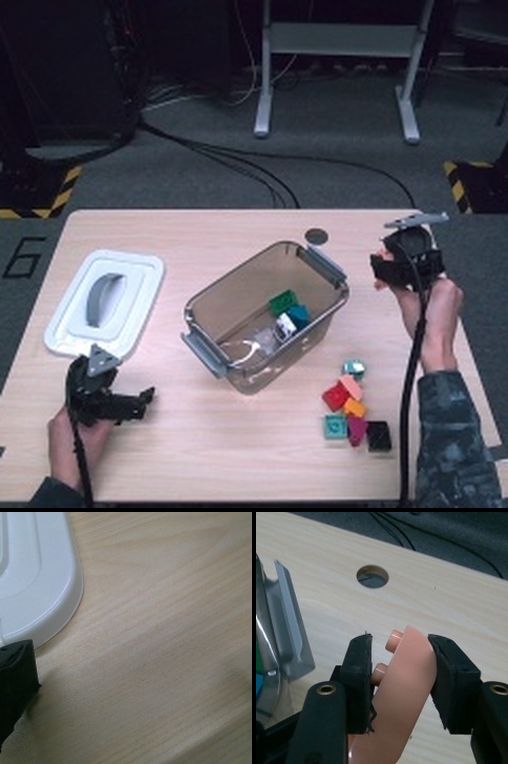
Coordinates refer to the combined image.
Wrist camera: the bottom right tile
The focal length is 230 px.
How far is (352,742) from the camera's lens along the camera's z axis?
0.278 feet

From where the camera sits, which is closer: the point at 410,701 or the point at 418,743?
the point at 410,701

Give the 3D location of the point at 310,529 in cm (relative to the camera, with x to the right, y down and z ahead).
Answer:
(-12.4, -18.7, 39.0)

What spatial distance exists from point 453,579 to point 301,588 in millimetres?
234

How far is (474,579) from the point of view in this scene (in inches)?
14.59

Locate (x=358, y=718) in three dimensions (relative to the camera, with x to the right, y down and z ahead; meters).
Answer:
(-0.008, 0.027, 0.077)

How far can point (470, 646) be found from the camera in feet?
1.001

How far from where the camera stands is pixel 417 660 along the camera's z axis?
9.0 cm

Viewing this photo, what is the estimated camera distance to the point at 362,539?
39.1 cm

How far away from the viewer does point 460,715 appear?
0.077 metres

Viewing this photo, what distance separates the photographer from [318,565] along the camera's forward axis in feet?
1.150

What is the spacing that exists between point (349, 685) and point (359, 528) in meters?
1.517

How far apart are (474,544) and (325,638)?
147.8 cm

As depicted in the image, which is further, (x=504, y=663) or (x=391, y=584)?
(x=391, y=584)

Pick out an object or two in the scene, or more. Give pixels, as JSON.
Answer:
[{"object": "clear bin", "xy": [271, 633]}]

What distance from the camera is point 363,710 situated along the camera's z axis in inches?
2.99

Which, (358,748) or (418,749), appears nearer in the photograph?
(358,748)

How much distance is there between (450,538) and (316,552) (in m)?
1.322
